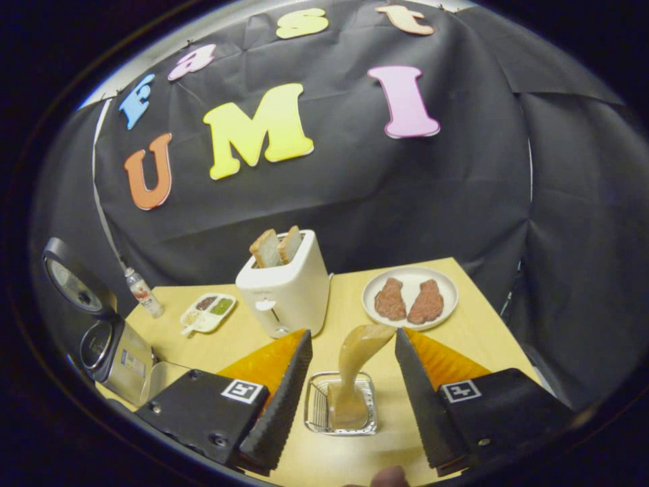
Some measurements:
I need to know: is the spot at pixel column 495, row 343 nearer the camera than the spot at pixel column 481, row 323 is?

yes

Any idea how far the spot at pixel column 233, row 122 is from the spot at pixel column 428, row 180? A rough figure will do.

68 centimeters

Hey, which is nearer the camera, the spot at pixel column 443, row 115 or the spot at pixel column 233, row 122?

the spot at pixel column 443, row 115

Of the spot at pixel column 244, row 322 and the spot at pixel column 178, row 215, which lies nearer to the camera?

the spot at pixel column 244, row 322

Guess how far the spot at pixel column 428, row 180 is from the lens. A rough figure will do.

59 centimeters

